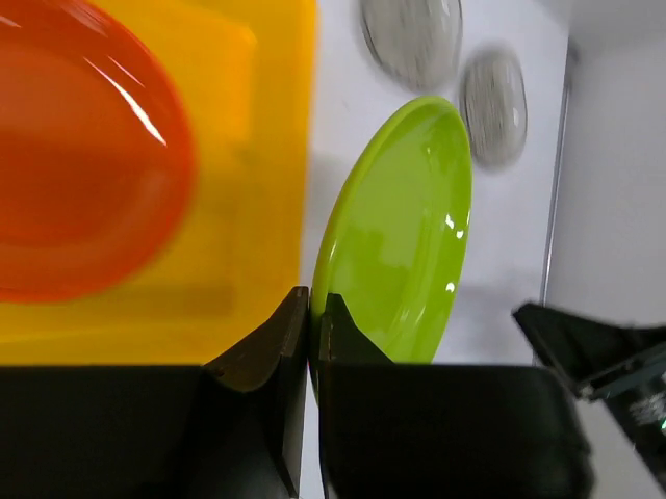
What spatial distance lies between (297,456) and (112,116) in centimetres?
20.9

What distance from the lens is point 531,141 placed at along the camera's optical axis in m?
0.602

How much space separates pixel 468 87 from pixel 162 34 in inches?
13.73

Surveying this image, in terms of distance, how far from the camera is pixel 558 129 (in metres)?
0.660

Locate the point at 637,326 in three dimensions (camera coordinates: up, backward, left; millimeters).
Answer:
(-61, -336, -253)

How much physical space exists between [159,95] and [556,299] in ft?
2.423

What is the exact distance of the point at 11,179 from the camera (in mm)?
196

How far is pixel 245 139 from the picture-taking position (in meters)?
0.302

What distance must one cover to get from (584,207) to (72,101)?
2.502 ft

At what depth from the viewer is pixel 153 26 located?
255 millimetres

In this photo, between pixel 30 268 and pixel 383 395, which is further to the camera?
pixel 30 268

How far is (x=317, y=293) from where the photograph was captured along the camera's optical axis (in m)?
0.125

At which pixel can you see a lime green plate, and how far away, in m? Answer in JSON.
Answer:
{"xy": [401, 240], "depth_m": 0.210}

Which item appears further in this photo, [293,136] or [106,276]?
[293,136]

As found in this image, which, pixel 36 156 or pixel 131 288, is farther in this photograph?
pixel 131 288

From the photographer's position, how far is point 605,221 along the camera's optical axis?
686 millimetres

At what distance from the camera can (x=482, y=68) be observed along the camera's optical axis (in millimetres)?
490

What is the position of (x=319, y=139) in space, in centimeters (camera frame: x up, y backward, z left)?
(9.8, -35.2, 1.1)
